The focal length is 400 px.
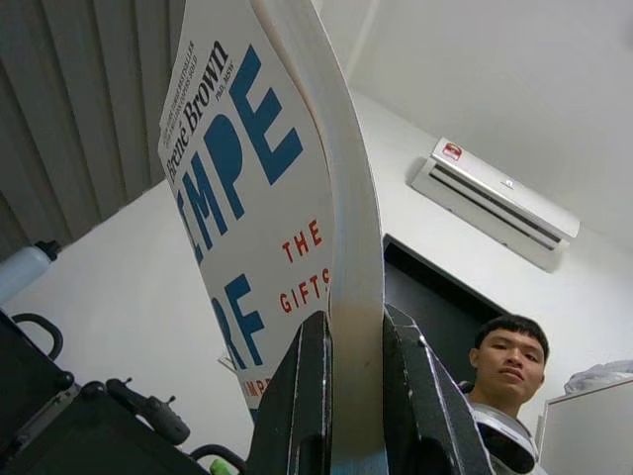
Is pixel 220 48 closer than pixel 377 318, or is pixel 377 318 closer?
pixel 377 318

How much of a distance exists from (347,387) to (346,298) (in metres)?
0.020

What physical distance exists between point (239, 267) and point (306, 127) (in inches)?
3.23

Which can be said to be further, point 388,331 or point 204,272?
point 204,272

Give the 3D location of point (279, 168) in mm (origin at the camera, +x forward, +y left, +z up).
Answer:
(142, 13, 23)

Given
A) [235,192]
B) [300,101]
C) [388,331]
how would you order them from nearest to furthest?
1. [388,331]
2. [300,101]
3. [235,192]

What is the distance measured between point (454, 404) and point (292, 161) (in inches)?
3.51

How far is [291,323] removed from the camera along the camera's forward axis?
6.11 inches

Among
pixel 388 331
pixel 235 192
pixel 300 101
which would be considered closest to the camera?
pixel 388 331

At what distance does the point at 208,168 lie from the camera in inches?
7.44

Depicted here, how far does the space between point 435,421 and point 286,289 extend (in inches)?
3.64

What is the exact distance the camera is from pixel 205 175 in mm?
193

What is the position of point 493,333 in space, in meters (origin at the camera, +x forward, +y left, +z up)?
(0.975, -0.426, -0.242)

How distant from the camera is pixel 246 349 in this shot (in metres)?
0.193

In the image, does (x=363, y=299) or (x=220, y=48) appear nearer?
(x=363, y=299)

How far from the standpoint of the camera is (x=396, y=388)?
0.267ft

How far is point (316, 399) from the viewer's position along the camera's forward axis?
0.074m

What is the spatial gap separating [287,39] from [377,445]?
10.2 cm

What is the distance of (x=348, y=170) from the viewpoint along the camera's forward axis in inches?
3.97

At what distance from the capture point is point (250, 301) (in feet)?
0.594

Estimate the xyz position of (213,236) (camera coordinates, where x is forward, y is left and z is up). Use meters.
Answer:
(0.199, 0.051, -0.001)

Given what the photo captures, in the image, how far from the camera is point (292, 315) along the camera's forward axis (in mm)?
154

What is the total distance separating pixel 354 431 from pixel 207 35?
0.154m
